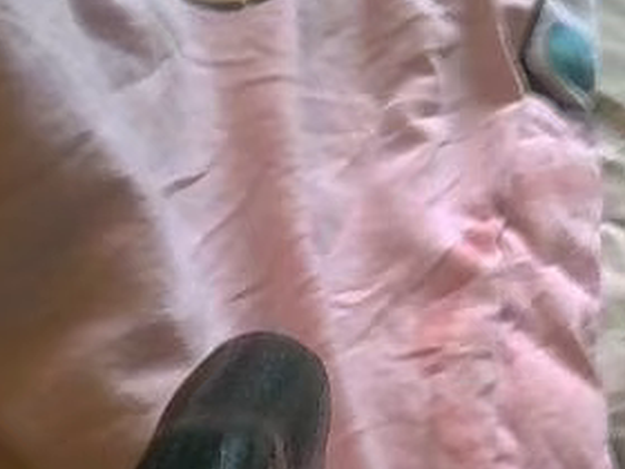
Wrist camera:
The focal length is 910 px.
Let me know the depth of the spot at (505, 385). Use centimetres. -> 26.0
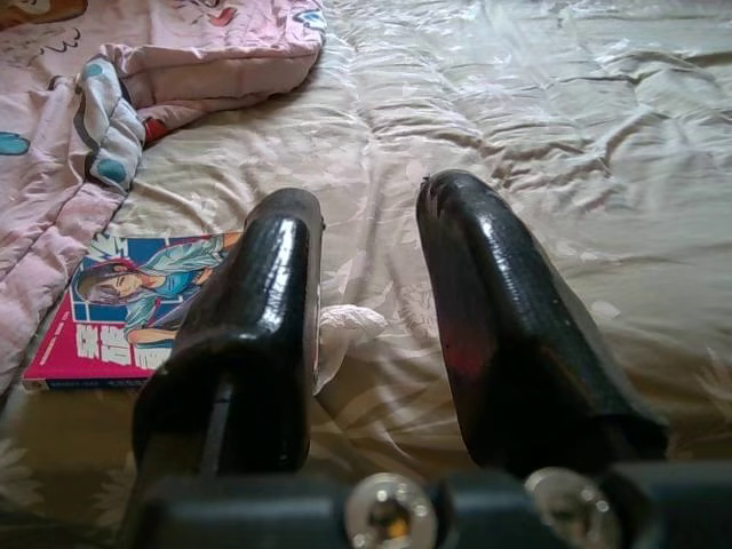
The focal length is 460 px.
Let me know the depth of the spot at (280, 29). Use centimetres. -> 81.6
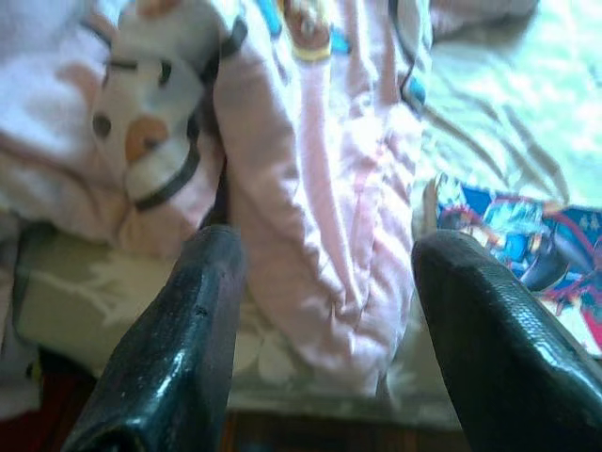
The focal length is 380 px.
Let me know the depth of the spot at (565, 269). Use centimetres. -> 36.9
